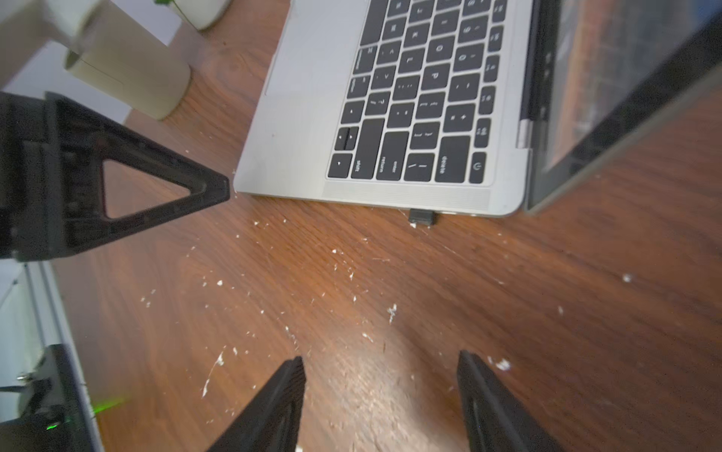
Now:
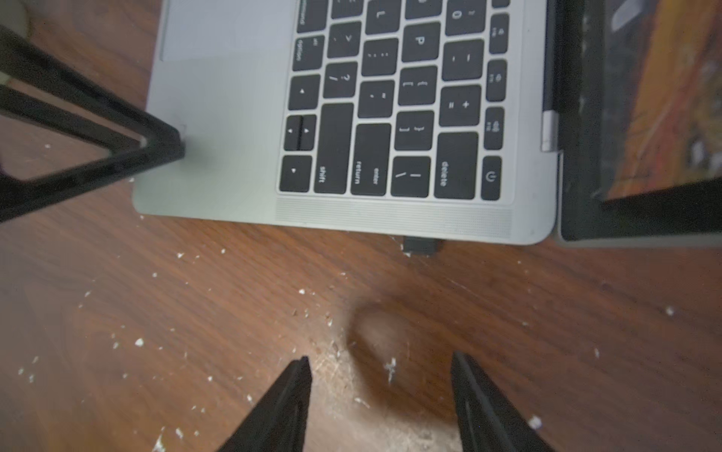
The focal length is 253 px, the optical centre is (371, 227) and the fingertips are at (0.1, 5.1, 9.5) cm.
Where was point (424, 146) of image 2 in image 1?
[431, 146]
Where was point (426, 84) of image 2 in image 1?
[437, 104]
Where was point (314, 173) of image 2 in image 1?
[352, 165]
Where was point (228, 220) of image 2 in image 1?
[290, 197]
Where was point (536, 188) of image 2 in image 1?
[510, 174]
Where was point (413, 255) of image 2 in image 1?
[417, 226]
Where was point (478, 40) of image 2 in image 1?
[476, 73]
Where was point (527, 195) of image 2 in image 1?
[503, 178]
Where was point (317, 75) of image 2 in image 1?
[362, 100]
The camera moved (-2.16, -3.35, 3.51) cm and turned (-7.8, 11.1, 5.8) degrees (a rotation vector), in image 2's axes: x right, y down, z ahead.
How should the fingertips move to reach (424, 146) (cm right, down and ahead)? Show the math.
In image 1: (431, 146)
Lens distortion: small
Without the rotation = (431, 146) rotated by (7.8, -11.1, -5.8) degrees = (372, 105)
Shift in x = 372 - 424 = -52 px
Pixels from centre = 372 - 371 = 1 px
Depth = (focal length · move right - pixels from centre · move ahead) / shift = (253 · (-2.16) - 1 · 3.51) / (-52) = (-546.48 - 3.51) / (-52) = -549.99 / (-52) = 10.6 cm
Right of the camera ≈ 2.2 cm
Down from the camera ≈ -3.2 cm
Offset = (right, down, depth) - fingertips = (2.2, -3.2, 10.6) - (0.1, 5.1, 9.5) = (2.1, -8.3, 1.1) cm
Would the fingertips close on that exact spot? no
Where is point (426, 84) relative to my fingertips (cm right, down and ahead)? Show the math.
In image 1: (437, 104)
Lens distortion: small
Without the rotation = (437, 104) rotated by (7.8, -11.1, -5.8) degrees = (375, 58)
Shift in x = 375 - 426 = -51 px
Pixels from centre = 375 - 371 = 4 px
Depth = (focal length · move right - pixels from centre · move ahead) / shift = (253 · (-2.16) - 4 · 3.51) / (-51) = (-546.48 - 14.04) / (-51) = -560.52 / (-51) = 11.0 cm
Right of the camera ≈ 2.4 cm
Down from the camera ≈ -5.8 cm
Offset = (right, down, depth) - fingertips = (2.4, -5.8, 11.0) - (0.1, 5.1, 9.5) = (2.3, -10.9, 1.5) cm
Would the fingertips close on that exact spot? no
